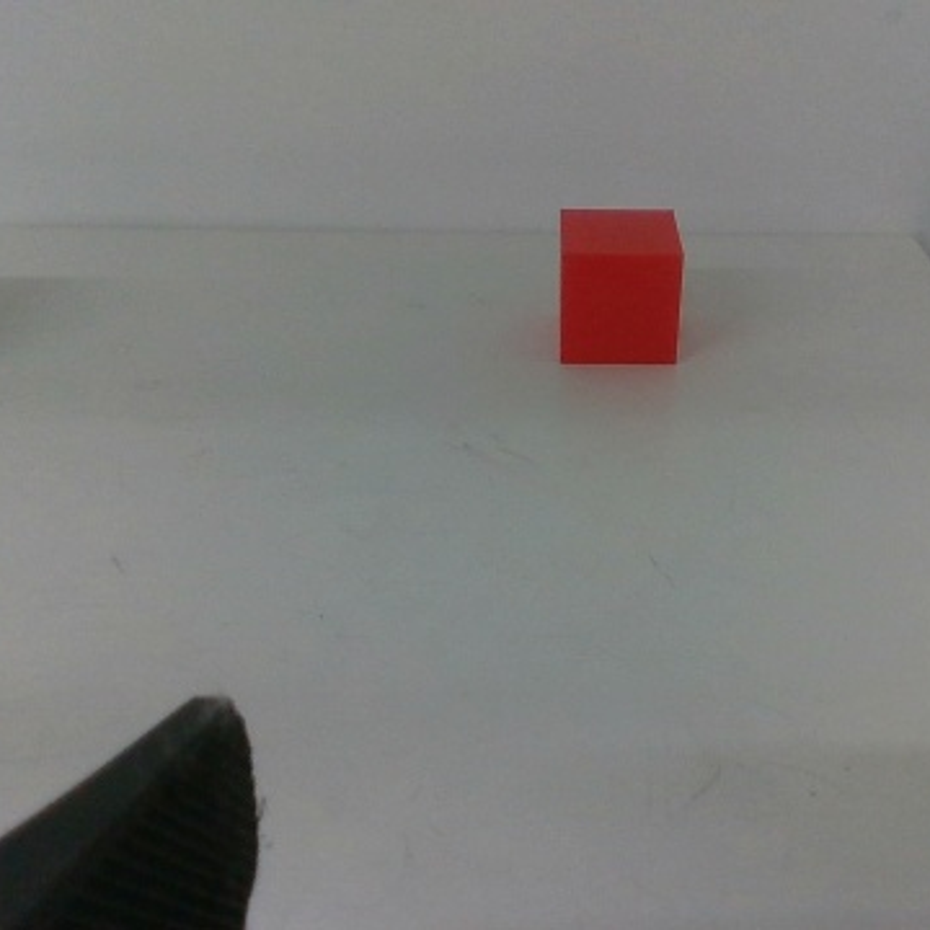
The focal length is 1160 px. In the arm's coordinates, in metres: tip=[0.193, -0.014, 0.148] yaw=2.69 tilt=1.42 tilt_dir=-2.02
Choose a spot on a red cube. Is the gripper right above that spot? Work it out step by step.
Red cube: pixel (623, 285)
Going straight down, the gripper lands: below the image
Error right in the image ~ 0.022 m
Error up in the image ~ 0.364 m
Image right, in the arm's axes = (cos(yaw), sin(yaw)) = (cos(2.69), sin(2.69)) = (-0.900, 0.436)
Image up, in the arm's axes = (-sin(yaw), cos(yaw)) = (-0.436, -0.900)
Move = error right * image right + error up * image up = 0.022 * (-0.900, 0.436) + 0.364 * (-0.436, -0.900) = (-0.179, -0.318) m
Goal = tip + move = (0.193, -0.014) + (-0.179, -0.318) = (0.014, -0.332) m
Distance to move = sqrt((-0.179)**2 + (-0.318)**2) = 0.365 m
Lined up (within 0.02 m)? 0.365 >= 0.02, so no
